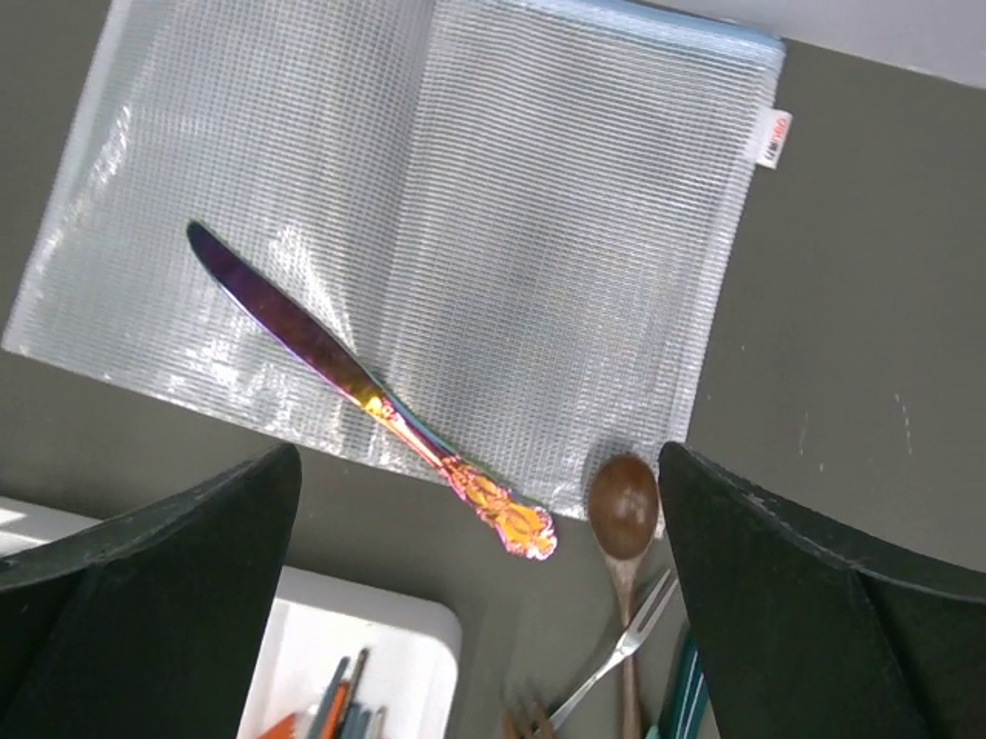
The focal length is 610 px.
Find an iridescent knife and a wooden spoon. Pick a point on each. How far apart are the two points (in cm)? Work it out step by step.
Iridescent knife: at (526, 527), depth ≈ 28.0 cm
Wooden spoon: at (624, 496), depth ≈ 26.6 cm
Gap in the image plane ≈ 4.6 cm
Depth gap = 28.0 - 26.6 = 1.4 cm
Total distance = √(gap in the image plane² + depth gap²) = √(4.6² + 1.4²) = 4.8 cm
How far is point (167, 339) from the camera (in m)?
0.283
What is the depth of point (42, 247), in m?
0.283
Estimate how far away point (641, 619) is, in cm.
27.5
